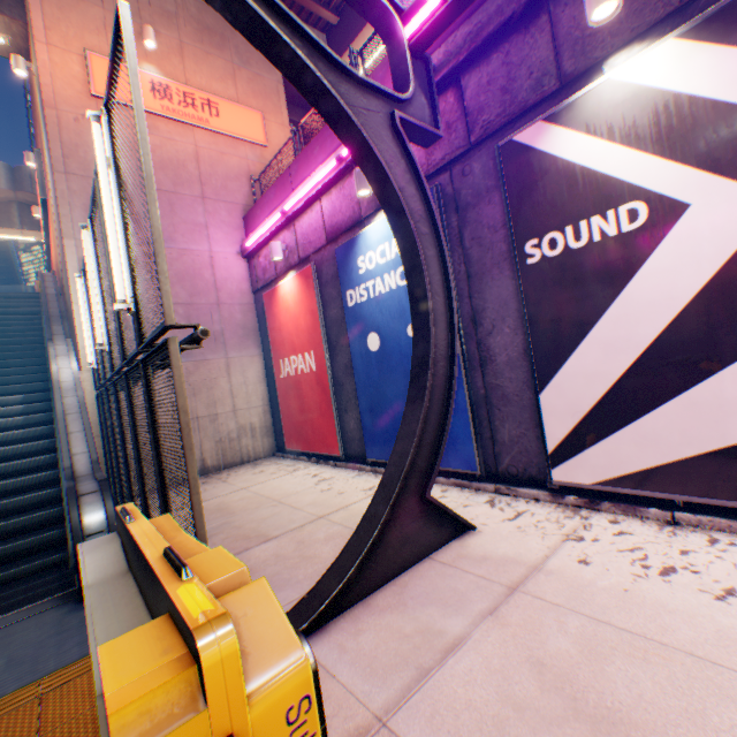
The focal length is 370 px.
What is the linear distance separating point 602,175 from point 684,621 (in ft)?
13.1

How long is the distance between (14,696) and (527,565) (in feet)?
13.6

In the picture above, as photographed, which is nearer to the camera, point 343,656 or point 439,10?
point 343,656

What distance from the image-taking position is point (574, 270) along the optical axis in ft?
13.7

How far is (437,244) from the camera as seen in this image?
4492 mm

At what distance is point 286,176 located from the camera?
8.91 m

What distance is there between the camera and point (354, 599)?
3.20 m

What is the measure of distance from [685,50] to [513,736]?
5.35 metres

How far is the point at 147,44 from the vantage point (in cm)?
958

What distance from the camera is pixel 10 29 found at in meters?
9.74

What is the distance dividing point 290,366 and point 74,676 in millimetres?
7037

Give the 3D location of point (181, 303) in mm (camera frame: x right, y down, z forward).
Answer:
(-4904, -1705, 9656)

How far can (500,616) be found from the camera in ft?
9.12

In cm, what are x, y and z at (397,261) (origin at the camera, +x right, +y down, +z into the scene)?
(49, -179, 621)

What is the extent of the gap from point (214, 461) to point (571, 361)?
28.9 ft

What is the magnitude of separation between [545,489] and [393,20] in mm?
6036

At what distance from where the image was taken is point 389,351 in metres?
6.59

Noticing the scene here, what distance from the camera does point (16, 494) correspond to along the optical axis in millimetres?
5848

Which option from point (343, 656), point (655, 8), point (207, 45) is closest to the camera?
point (343, 656)

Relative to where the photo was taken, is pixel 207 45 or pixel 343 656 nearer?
pixel 343 656

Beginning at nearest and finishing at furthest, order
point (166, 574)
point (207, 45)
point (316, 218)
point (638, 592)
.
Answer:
1. point (166, 574)
2. point (638, 592)
3. point (316, 218)
4. point (207, 45)

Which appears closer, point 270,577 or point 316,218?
point 270,577

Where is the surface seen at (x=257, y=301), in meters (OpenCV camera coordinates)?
(-3.26, -1.98, 10.82)
